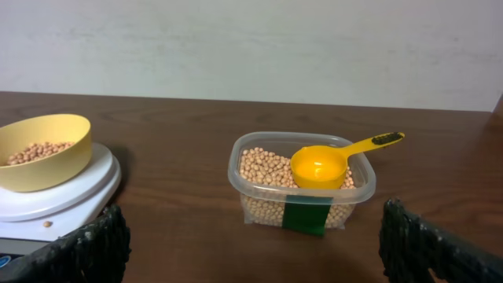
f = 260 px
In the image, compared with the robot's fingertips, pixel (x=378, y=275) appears lower.
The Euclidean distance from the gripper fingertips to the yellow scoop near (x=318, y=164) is 0.217 metres.
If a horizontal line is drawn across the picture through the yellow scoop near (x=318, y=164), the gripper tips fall below it.
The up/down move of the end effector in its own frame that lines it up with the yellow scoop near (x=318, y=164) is 0.078 metres down.
